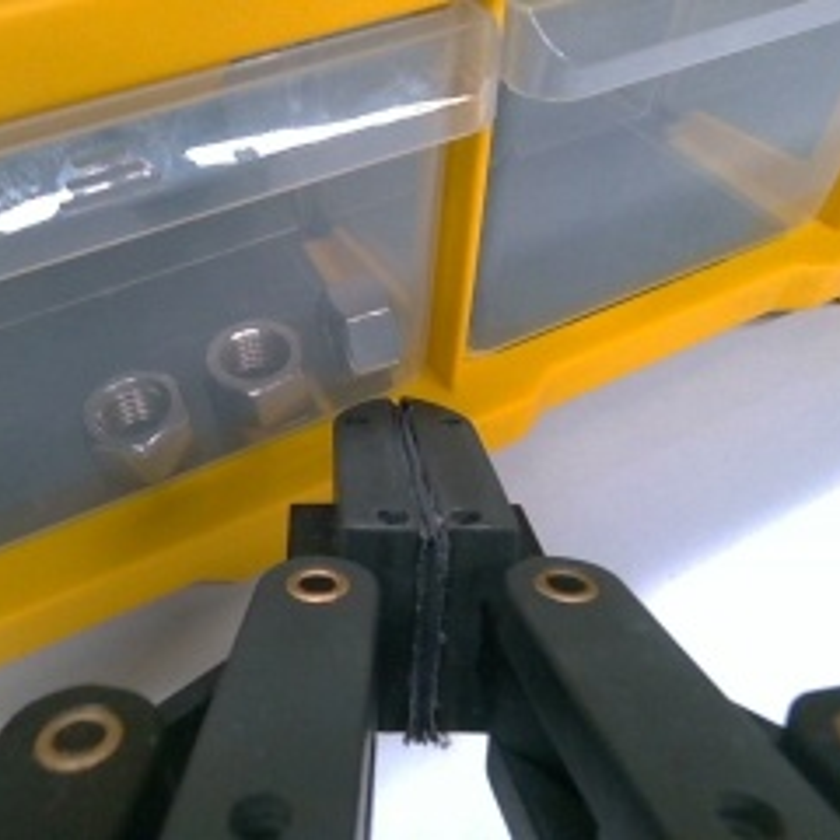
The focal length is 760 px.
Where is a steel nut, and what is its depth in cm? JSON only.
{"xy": [141, 428], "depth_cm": 14.3}
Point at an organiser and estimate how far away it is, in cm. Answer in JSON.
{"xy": [5, 316], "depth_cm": 11.1}
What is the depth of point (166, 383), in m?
0.14
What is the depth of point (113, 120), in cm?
9.3
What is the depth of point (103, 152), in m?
0.09
